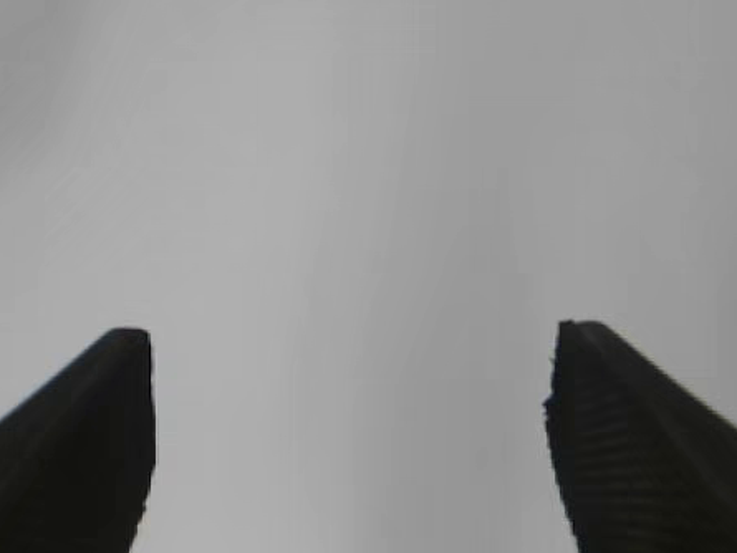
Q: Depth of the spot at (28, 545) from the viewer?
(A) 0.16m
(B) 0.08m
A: (B)
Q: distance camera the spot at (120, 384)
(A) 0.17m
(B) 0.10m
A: (B)
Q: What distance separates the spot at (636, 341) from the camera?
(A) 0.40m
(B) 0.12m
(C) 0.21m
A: (A)
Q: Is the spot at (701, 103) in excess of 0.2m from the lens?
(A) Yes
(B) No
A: (A)
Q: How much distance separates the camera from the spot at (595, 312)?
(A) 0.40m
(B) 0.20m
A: (A)
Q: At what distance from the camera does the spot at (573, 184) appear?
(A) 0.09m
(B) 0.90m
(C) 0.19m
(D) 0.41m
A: (D)
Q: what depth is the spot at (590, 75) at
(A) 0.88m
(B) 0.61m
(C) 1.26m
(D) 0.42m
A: (D)
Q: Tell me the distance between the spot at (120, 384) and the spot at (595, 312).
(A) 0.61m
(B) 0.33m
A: (B)
